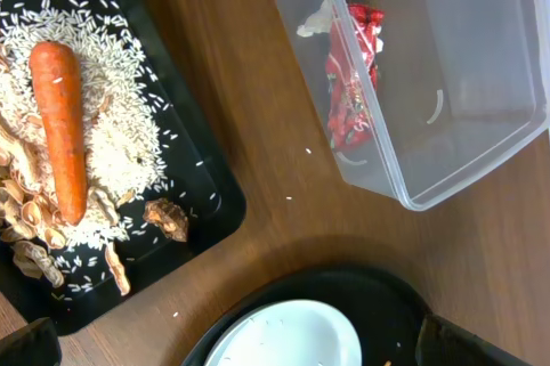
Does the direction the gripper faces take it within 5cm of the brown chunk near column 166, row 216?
No

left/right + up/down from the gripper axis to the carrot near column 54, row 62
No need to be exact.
Left 0.13m, up 0.05m

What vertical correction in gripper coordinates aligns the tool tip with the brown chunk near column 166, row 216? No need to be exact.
Down 0.07m

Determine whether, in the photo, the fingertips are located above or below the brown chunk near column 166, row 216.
Below

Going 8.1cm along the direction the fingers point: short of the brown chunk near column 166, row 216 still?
Yes

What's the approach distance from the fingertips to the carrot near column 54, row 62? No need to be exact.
0.20m

